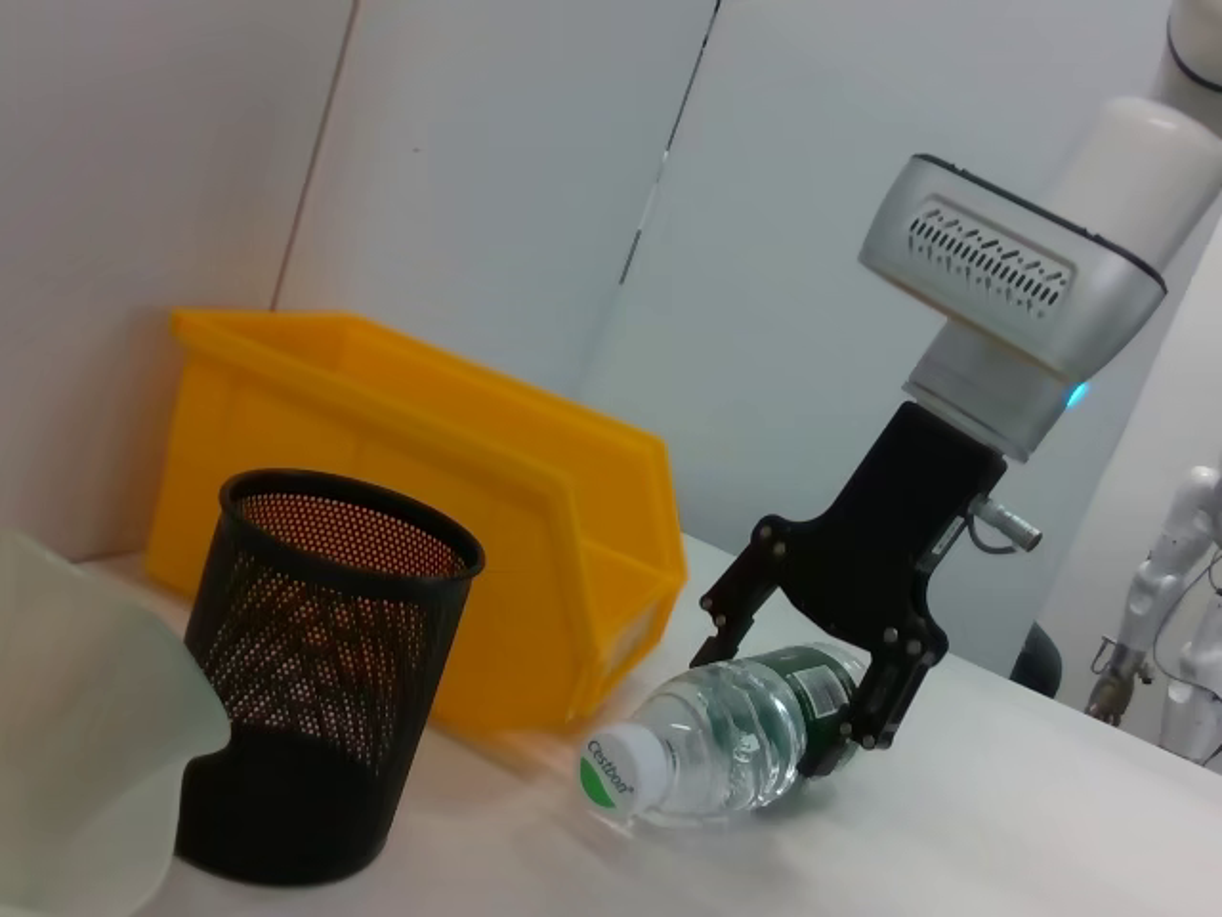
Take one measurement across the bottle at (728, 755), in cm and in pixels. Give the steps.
Real size ~ 6.0 cm
Edge pixels: (709, 666), (742, 815)
Size in the image = sqrt((742 - 709)**2 + (815 - 666)**2) = 153 px
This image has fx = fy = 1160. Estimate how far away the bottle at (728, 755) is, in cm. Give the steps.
Distance = focal length * real size / size in the image = 1160 * 6.0 / 153 = 45.5 cm
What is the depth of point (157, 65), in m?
0.435
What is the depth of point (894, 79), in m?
0.833
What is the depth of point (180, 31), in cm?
43.8
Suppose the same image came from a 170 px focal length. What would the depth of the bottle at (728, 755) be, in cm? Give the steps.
Distance = focal length * real size / size in the image = 170 * 6.0 / 153 = 6.7 cm
